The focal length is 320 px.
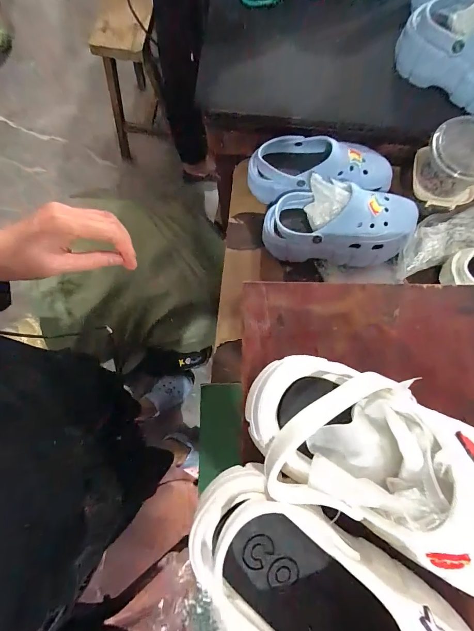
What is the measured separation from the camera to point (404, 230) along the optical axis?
0.546 meters

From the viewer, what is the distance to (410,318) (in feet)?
1.075

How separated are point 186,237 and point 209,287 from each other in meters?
0.177

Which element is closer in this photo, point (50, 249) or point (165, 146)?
point (50, 249)

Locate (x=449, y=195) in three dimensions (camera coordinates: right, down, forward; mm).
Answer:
(373, -210, 567)

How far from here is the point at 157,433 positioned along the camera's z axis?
116.4cm

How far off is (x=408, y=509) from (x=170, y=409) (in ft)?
3.594

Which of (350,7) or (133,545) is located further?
(133,545)

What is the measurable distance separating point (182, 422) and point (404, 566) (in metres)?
0.991

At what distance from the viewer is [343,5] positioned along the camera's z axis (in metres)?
0.603

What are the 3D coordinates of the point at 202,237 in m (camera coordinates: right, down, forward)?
(-0.108, -0.242, 1.008)

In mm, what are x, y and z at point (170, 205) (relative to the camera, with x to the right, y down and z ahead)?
(-225, -371, 1091)

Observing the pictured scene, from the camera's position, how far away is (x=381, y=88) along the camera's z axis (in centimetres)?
64.8

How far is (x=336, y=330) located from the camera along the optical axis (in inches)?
12.99

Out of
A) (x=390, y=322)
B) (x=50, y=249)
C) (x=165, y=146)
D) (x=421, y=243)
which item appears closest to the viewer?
(x=50, y=249)

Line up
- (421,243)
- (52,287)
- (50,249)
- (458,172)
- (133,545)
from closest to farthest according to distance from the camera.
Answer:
(50,249) < (458,172) < (421,243) < (52,287) < (133,545)

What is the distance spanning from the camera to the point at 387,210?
54.0 cm

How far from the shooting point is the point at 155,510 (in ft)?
3.969

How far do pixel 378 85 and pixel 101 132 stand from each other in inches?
48.55

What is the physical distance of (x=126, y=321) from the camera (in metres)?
1.047

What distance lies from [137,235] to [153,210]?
11.3cm

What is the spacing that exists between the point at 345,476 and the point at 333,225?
16.22 inches
